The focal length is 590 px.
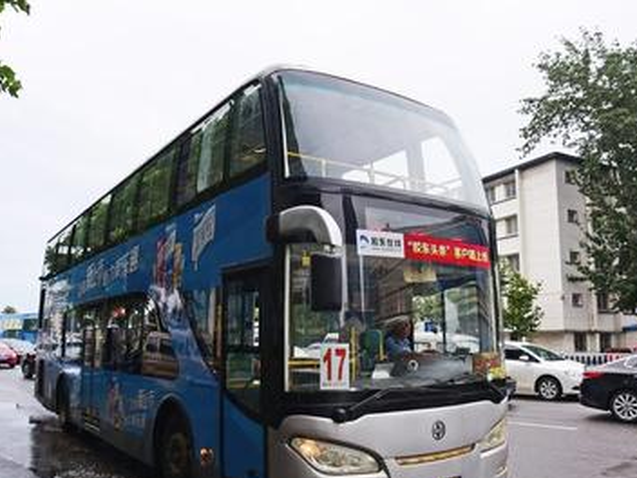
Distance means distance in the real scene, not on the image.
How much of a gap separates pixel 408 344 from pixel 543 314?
116ft

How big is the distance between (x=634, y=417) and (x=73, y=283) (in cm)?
1101

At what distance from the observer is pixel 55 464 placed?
7.90 meters

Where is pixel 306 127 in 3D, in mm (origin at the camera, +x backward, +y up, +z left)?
(-4825, 907, 98)

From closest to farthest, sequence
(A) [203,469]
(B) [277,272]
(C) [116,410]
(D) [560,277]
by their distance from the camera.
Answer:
(B) [277,272]
(A) [203,469]
(C) [116,410]
(D) [560,277]

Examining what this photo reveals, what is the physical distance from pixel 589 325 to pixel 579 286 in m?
2.48

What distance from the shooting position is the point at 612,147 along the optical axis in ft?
101

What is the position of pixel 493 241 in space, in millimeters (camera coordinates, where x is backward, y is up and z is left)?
(-5593, -30, -1660)

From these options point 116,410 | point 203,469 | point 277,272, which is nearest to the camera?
point 277,272

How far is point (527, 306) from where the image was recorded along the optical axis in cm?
3074

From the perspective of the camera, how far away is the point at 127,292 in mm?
7605

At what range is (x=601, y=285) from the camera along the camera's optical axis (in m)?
30.4

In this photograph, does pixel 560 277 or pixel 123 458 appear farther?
pixel 560 277

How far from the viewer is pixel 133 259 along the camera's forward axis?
299 inches

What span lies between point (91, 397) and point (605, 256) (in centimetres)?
2821

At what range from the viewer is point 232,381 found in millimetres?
4922

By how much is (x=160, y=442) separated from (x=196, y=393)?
4.23ft

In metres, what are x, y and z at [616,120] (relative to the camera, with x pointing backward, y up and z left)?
(-29.90, 5.97, -15.05)

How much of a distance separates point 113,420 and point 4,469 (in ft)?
4.89

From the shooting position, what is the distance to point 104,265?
883cm

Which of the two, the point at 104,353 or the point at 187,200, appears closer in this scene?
the point at 187,200

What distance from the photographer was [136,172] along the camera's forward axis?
8181 millimetres

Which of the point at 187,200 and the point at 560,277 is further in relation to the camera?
the point at 560,277
